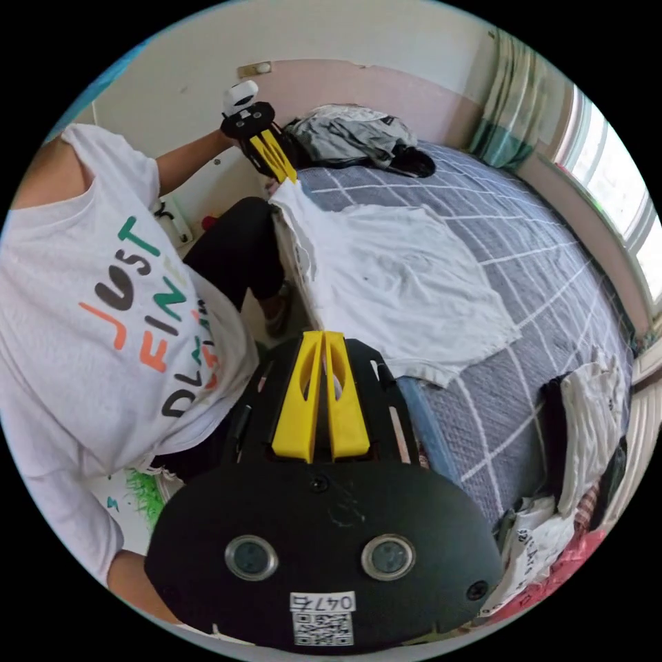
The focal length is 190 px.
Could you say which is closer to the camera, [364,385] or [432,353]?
[364,385]

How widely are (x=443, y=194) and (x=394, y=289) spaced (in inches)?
18.45

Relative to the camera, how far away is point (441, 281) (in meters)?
0.320

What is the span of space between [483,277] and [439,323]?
0.195 meters

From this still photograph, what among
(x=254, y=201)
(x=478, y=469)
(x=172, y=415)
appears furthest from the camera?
(x=254, y=201)

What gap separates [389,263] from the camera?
0.327 m

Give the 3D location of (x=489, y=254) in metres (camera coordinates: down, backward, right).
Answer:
(-0.204, -0.366, 0.393)

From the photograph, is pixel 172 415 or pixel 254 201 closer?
pixel 172 415

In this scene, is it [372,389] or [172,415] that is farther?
[172,415]

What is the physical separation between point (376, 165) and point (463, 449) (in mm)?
793

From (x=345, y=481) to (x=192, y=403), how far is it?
23.9cm

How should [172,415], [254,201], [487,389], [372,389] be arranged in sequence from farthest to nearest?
1. [254,201]
2. [487,389]
3. [172,415]
4. [372,389]

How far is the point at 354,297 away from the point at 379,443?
0.845 feet

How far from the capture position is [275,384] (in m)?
0.081

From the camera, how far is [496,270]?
346 millimetres

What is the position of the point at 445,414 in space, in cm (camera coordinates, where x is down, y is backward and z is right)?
(11.0, -23.1, 15.7)

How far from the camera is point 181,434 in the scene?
0.607ft

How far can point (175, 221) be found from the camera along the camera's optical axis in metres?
0.839

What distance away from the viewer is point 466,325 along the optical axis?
28.7 cm

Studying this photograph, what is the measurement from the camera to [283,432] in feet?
0.206

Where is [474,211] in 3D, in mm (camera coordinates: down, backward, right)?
(-393, -439, 451)

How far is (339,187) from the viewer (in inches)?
16.70

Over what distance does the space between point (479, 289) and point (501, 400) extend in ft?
0.723
